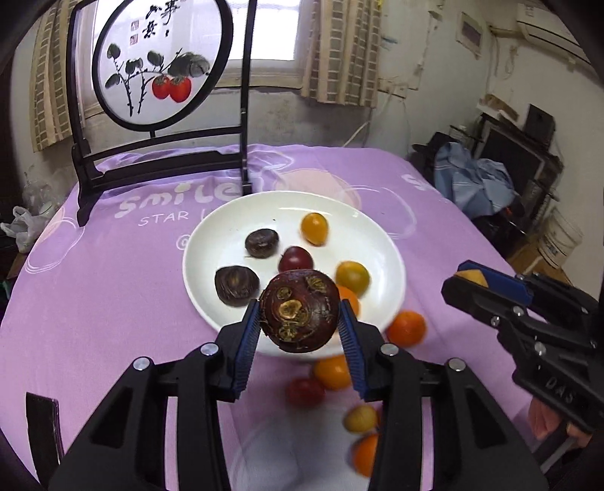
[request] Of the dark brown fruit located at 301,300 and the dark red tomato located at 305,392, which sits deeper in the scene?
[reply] dark red tomato
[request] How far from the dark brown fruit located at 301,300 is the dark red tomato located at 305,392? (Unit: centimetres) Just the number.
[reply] 10.4
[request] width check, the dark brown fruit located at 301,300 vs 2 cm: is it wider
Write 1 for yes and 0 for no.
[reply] 1
